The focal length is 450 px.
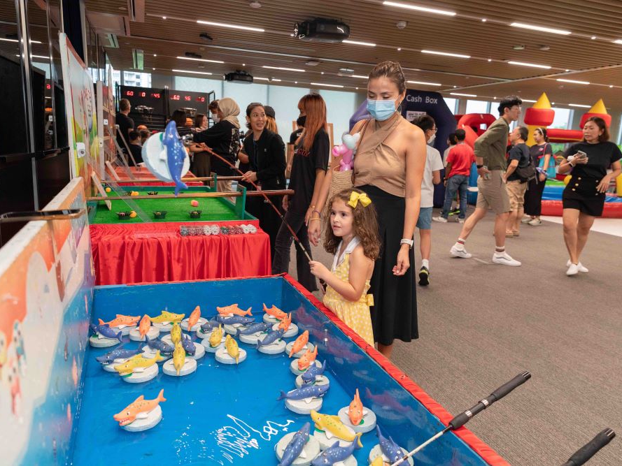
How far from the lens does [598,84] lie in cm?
1189

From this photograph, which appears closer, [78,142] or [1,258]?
[1,258]

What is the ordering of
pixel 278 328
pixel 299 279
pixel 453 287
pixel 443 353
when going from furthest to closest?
1. pixel 453 287
2. pixel 299 279
3. pixel 443 353
4. pixel 278 328

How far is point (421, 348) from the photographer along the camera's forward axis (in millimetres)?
2659

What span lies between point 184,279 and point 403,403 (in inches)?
62.7

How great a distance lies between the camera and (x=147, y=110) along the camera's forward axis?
9.04 m

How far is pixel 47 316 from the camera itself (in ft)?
2.76

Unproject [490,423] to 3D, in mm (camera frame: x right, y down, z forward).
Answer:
(778, 829, 1945)

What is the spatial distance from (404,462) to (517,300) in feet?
9.78

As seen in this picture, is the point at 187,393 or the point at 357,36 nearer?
the point at 187,393

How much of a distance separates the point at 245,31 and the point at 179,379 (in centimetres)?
780

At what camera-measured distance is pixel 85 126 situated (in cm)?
204

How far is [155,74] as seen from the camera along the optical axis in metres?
14.0

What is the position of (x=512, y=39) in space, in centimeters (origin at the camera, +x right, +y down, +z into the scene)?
(346, -333, 769)

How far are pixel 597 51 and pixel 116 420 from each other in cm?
990

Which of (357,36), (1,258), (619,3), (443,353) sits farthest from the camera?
(357,36)

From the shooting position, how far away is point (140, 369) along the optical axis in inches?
52.8

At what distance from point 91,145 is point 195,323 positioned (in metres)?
1.23

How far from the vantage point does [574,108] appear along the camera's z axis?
19.5 metres

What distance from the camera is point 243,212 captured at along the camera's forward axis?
9.07ft

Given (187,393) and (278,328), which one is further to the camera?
(278,328)

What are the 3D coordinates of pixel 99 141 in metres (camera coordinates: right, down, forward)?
(-1.32, -0.57, 2.81)

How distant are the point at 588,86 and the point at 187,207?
13259mm
